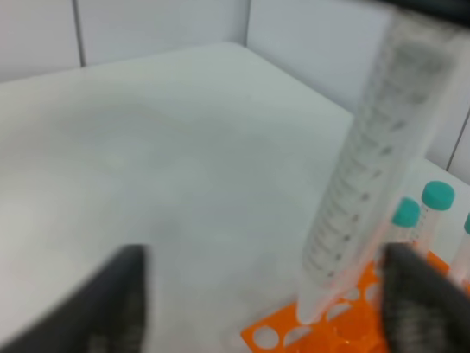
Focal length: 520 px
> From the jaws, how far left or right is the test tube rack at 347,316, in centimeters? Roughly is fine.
Right: 7 centimeters
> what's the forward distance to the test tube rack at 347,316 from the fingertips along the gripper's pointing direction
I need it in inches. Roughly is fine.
8 inches
